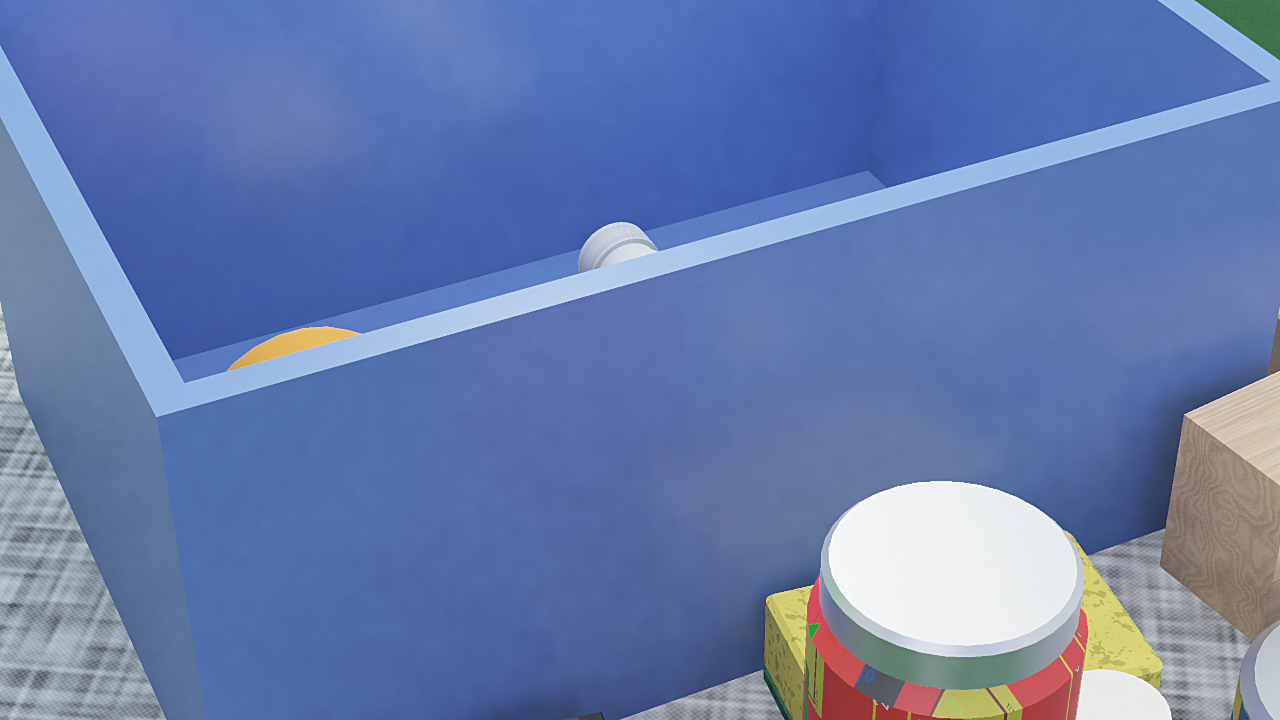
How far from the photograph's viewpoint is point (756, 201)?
1010mm

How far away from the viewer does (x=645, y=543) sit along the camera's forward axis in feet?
2.39

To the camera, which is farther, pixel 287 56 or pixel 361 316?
pixel 361 316

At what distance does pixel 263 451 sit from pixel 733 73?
38.0 centimetres

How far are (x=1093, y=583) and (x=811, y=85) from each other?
0.986ft

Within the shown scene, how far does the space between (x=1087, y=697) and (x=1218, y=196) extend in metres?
0.17

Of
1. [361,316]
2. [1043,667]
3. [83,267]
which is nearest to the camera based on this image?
[1043,667]

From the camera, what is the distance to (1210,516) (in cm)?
79.3

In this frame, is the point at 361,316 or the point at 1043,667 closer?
the point at 1043,667

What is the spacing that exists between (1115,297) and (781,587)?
142 millimetres

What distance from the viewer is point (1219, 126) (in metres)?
0.74

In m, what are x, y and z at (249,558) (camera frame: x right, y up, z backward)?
(-0.109, -0.055, -0.663)

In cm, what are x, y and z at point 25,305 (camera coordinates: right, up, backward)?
(-21.1, 1.9, -81.8)

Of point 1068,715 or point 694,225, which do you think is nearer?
point 1068,715

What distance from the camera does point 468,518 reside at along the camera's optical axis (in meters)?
0.69

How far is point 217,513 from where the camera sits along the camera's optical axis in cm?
64.9

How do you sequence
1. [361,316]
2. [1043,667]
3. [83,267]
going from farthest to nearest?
1. [361,316]
2. [83,267]
3. [1043,667]

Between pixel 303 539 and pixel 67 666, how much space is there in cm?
16.4

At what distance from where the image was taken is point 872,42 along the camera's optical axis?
0.99m

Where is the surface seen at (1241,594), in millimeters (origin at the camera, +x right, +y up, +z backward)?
(201, -78, -793)

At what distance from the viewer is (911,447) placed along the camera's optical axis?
760mm

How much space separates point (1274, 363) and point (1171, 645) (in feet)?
0.51

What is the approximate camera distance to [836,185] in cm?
102.0
